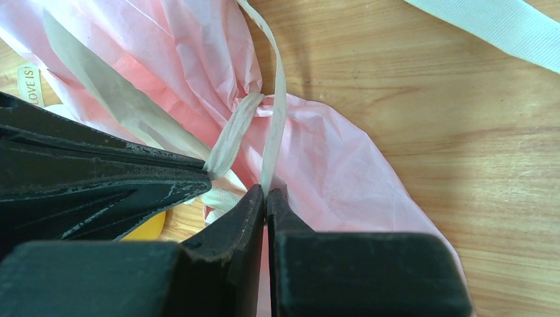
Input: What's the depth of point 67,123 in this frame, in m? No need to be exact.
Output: Around 0.10 metres.
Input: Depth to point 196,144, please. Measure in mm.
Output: Roughly 148 millimetres from the viewpoint.
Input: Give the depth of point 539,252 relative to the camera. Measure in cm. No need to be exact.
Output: Looks like 13 centimetres.
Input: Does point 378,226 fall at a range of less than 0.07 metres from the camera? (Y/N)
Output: N.
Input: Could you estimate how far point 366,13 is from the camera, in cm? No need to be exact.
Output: Depth: 15 centimetres.
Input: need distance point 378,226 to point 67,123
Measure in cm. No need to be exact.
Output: Looks like 14 centimetres.
